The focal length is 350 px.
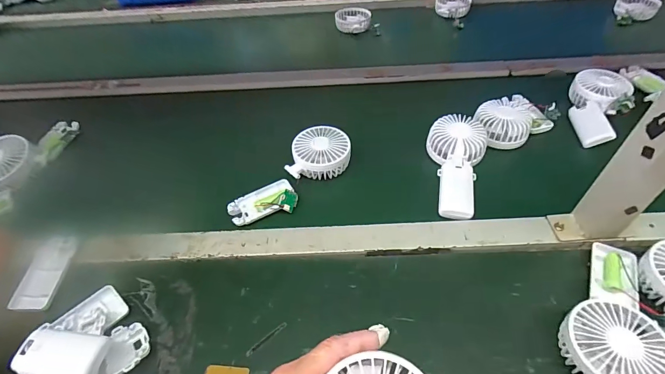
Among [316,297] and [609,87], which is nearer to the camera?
[316,297]

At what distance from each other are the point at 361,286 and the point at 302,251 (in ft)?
0.29

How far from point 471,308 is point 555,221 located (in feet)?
0.57

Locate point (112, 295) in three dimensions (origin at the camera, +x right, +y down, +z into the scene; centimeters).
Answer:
(-25.6, 12.6, 41.3)

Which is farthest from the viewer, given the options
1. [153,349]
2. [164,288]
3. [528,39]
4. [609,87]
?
[528,39]

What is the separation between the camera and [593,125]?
0.58 metres

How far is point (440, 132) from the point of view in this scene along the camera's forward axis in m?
0.54

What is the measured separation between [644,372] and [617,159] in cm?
20.9

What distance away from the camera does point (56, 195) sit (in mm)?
617

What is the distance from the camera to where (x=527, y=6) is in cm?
88.7

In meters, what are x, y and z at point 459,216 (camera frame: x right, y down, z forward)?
(0.170, 0.039, 0.475)

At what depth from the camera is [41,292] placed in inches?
16.85

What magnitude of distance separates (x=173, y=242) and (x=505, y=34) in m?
0.92

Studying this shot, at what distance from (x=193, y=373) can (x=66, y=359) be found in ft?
0.41

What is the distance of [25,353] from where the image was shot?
13.86 inches

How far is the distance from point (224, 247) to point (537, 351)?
0.38 metres

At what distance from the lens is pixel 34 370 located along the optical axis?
1.144ft

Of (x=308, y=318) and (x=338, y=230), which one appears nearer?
(x=308, y=318)

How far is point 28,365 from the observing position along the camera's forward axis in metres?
0.35

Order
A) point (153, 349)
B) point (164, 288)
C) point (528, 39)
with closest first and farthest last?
point (153, 349) → point (164, 288) → point (528, 39)

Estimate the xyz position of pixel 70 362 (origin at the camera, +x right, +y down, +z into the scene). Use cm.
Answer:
(-25.9, 17.3, 35.0)

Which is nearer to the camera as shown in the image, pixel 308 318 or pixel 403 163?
pixel 308 318

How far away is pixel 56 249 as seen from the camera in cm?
46.1
